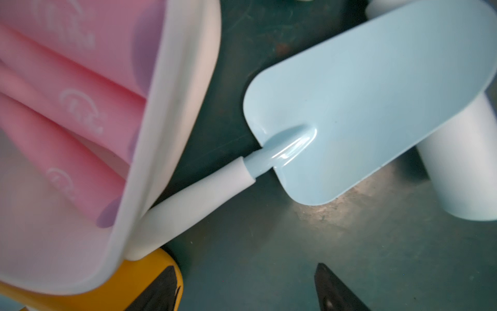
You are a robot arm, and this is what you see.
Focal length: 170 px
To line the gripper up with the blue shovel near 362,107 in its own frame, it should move 5.8 centimeters to the right and 7.3 centimeters up.
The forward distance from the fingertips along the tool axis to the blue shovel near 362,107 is 2.6 centimeters.
